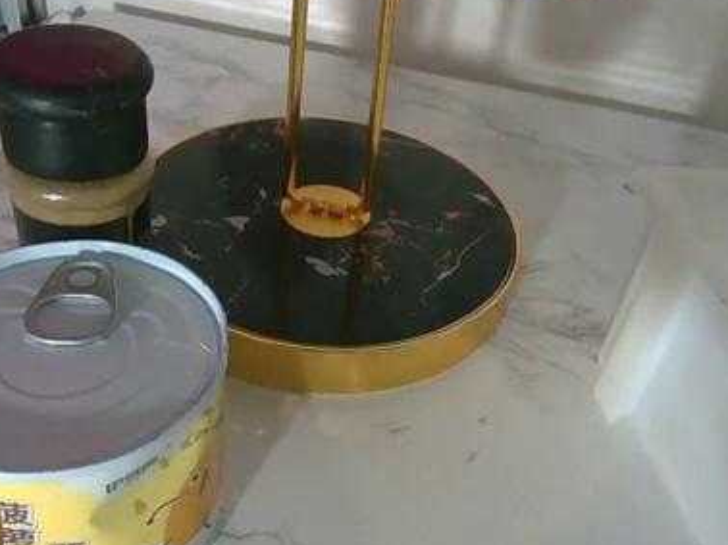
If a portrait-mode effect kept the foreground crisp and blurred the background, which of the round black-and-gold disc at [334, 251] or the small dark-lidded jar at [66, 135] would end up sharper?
the small dark-lidded jar
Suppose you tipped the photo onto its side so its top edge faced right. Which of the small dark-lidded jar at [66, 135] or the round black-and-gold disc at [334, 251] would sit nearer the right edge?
the small dark-lidded jar
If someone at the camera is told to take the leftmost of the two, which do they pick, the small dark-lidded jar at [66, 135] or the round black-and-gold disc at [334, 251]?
the small dark-lidded jar
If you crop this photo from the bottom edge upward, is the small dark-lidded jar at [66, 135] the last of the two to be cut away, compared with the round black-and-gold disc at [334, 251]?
yes
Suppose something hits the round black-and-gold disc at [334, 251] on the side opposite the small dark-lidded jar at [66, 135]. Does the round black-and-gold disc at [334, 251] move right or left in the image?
left
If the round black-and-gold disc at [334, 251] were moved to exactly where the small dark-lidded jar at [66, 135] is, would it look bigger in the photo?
yes
